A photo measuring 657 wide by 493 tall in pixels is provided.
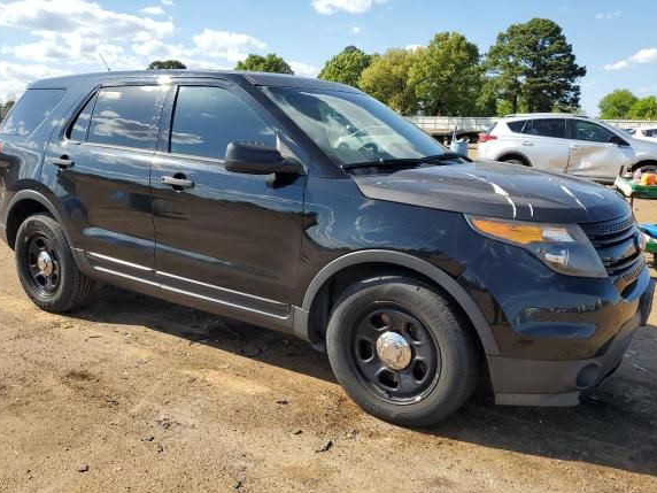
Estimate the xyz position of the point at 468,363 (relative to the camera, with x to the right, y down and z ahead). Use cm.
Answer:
(67, 57, 289)

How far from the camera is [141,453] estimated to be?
283cm

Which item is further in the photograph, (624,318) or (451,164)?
(451,164)

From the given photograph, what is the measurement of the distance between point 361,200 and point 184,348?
1.85 metres

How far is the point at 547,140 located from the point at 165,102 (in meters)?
10.7

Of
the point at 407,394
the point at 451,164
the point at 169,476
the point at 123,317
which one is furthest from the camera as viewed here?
the point at 123,317

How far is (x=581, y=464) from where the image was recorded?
113 inches

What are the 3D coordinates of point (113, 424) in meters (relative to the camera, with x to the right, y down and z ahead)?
(-1.13, 0.93, 3.10)

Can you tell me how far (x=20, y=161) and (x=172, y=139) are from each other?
1.65 metres

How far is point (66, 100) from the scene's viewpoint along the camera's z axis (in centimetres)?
458

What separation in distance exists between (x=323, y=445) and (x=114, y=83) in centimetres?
298

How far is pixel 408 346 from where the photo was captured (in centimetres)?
306

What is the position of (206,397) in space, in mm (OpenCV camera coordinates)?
(-711, 874, 3441)

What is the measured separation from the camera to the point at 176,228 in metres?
3.77

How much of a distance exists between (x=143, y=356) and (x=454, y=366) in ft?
7.16

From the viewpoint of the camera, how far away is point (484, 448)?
3002 mm

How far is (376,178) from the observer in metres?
3.21

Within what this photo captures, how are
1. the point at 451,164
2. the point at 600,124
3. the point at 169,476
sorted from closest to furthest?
the point at 169,476 < the point at 451,164 < the point at 600,124

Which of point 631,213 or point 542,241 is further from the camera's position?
point 631,213

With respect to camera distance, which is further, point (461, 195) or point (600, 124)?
point (600, 124)

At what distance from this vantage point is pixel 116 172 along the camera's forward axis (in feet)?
13.2

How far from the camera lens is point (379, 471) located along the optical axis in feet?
9.02

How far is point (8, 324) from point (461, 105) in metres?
74.2
